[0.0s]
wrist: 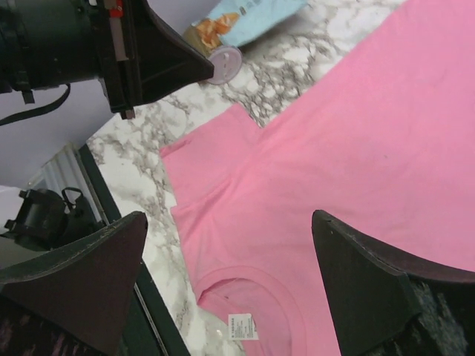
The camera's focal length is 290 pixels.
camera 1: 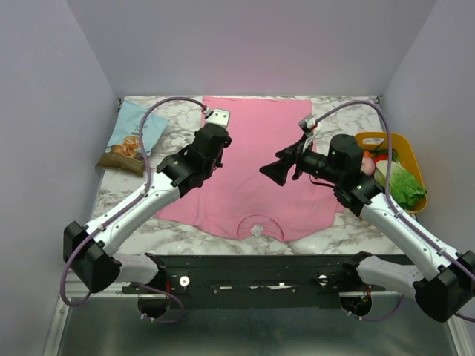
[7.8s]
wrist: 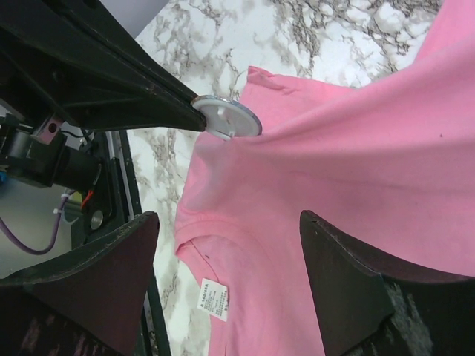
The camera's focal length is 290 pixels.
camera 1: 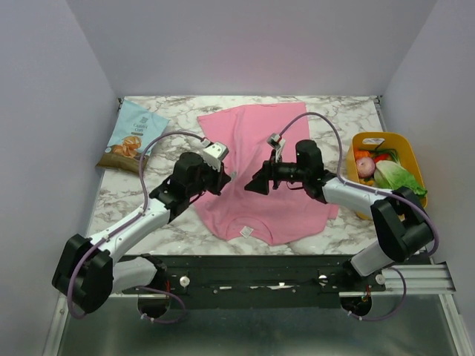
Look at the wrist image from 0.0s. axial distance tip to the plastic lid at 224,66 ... 18 centimetres
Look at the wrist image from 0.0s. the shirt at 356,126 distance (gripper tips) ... 36 centimetres
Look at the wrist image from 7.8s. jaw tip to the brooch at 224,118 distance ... 5 centimetres
